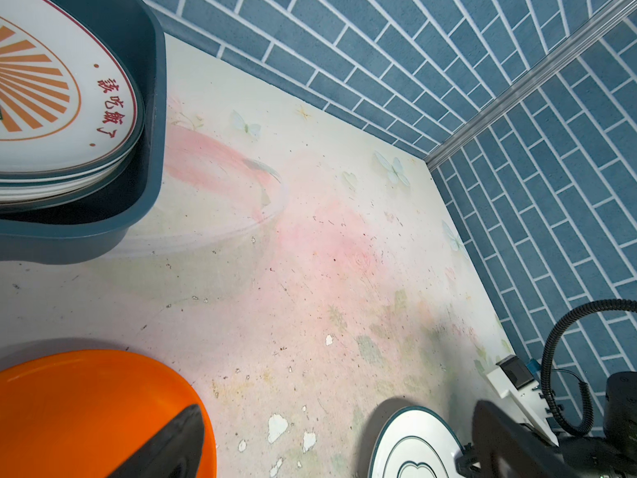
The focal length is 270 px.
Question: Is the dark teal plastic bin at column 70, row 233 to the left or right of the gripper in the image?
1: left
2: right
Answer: 1: left

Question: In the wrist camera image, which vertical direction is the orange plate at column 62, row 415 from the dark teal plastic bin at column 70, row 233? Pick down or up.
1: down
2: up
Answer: 1: down

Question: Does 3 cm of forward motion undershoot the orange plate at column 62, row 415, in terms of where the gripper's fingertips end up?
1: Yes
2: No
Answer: 1: Yes

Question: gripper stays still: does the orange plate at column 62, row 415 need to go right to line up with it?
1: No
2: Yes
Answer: 2: Yes

